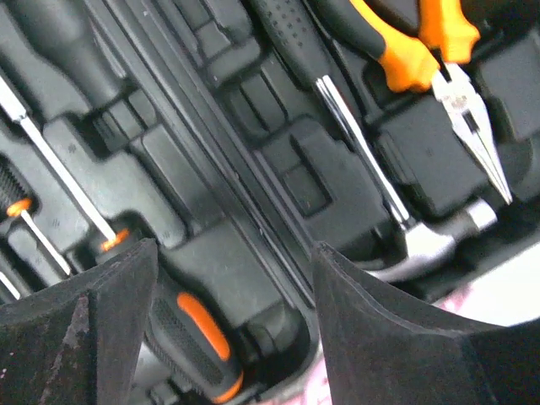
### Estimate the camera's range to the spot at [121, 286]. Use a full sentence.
The camera sees the spot at [121, 286] at a depth of 105 millimeters.

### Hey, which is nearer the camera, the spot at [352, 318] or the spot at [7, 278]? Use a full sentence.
Comparing how far the spot at [352, 318] and the spot at [7, 278] are from the camera, the nearer is the spot at [352, 318].

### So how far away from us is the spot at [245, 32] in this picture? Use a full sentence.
The z-distance from the camera to the spot at [245, 32] is 155 millimeters.

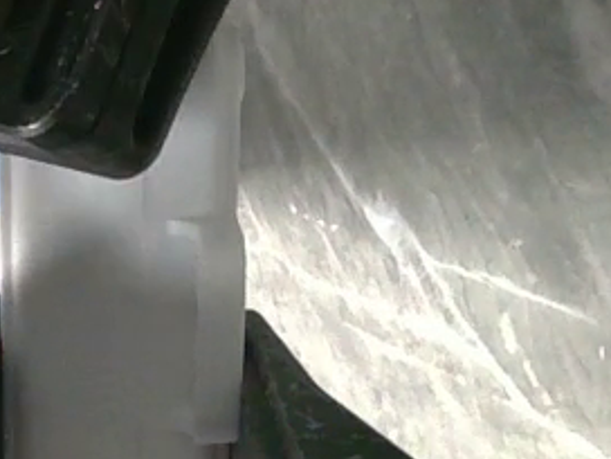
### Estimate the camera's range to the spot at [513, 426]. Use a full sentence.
The camera sees the spot at [513, 426] at a depth of 233 millimeters.

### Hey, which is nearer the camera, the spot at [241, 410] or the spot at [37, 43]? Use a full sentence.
Comparing how far the spot at [241, 410] and the spot at [37, 43] are from the camera, the nearer is the spot at [37, 43].

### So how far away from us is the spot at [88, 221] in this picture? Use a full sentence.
The z-distance from the camera to the spot at [88, 221] is 116 millimeters.

